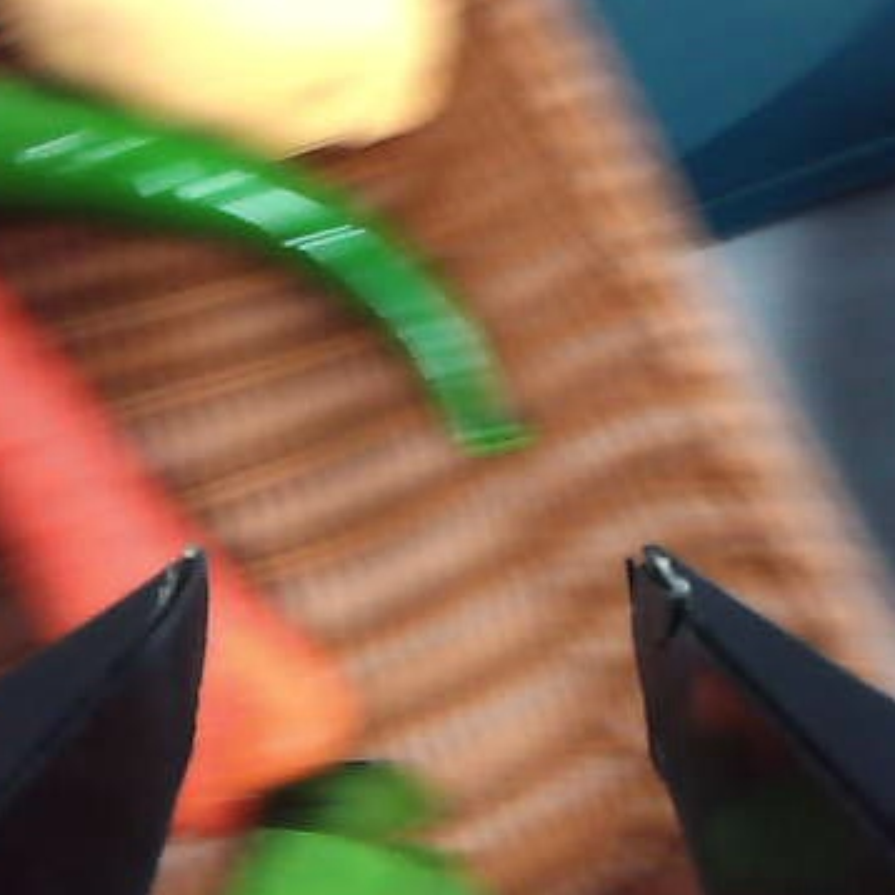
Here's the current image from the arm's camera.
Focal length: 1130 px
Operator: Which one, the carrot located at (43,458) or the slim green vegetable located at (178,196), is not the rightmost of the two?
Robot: the carrot
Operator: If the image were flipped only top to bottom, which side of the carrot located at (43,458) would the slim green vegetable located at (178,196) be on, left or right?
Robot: right
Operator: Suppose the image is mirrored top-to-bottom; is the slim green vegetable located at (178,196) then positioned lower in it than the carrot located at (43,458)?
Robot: yes
